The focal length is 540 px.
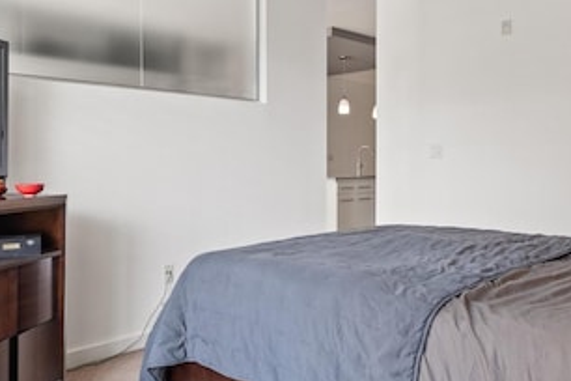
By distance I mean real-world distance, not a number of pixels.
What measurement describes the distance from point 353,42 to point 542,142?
3.15 metres

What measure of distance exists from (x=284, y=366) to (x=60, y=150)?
1.80 metres

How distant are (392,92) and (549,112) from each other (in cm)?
135

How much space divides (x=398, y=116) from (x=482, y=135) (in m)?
0.80

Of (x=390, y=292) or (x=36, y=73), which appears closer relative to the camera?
(x=390, y=292)

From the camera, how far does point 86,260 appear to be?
2908 millimetres

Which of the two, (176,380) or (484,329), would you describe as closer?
(484,329)

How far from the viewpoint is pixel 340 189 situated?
21.0 ft

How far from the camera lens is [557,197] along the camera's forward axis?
3.93 m

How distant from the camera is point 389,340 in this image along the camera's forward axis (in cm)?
142

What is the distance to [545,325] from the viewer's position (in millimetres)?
1243

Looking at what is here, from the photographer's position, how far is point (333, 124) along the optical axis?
8.27 meters

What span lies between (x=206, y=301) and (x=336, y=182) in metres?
4.50

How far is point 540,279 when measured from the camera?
1672 millimetres

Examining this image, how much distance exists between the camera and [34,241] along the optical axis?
213 cm

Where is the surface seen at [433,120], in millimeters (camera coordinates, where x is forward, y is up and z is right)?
(4604, 610, 1257)

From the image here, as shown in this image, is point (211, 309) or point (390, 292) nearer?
point (390, 292)

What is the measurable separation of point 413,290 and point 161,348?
3.24 ft

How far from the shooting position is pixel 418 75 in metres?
4.68

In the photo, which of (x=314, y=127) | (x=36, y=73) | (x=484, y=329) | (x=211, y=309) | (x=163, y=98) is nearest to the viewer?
(x=484, y=329)

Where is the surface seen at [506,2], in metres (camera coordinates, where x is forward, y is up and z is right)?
(4.09, 1.44, 1.68)

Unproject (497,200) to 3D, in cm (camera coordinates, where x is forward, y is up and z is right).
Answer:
(423, -7, 163)

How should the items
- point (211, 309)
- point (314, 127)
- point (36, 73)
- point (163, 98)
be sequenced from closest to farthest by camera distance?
point (211, 309)
point (36, 73)
point (163, 98)
point (314, 127)
